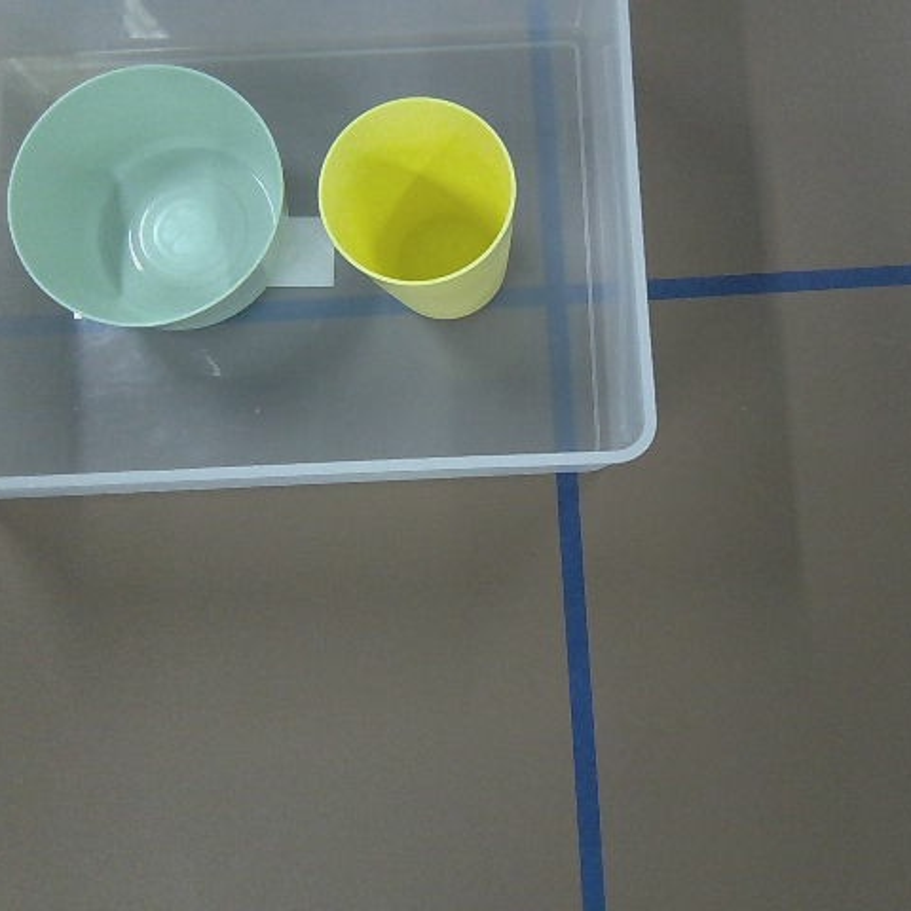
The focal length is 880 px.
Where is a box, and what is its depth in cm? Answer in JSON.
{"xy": [327, 384], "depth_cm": 41.8}
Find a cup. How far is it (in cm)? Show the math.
Position in the image: (420, 190)
Opposite edges: (319, 193), (511, 218)
Size in the image = sqrt((511 - 319)**2 + (218 - 193)**2) = 194 px
Real size ~ 8.5 cm
Distance from the camera = focal length * real size / size in the image = 880 * 8.5 / 194 = 38.6 cm
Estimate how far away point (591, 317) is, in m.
0.423
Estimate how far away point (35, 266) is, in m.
0.380
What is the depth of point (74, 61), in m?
0.438
